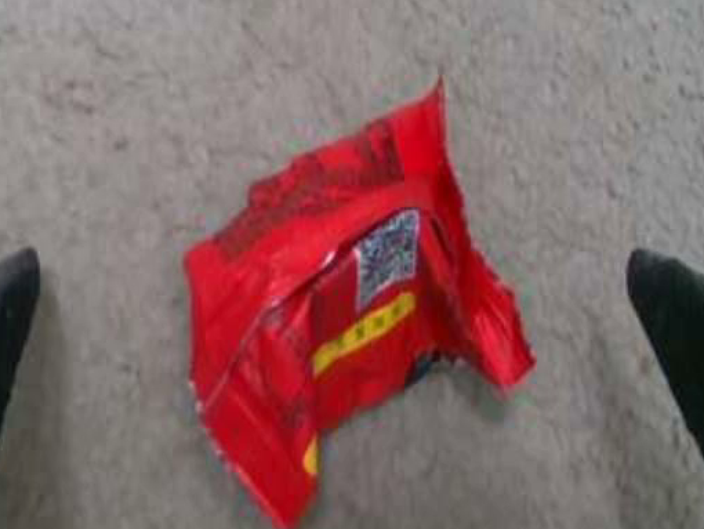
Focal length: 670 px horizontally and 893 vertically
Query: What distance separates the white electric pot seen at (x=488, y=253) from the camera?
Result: not found
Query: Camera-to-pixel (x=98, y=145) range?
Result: approximately 13.1 cm
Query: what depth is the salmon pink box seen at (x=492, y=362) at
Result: can't see any salmon pink box
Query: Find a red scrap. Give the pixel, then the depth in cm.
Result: (x=349, y=318), 11.9 cm
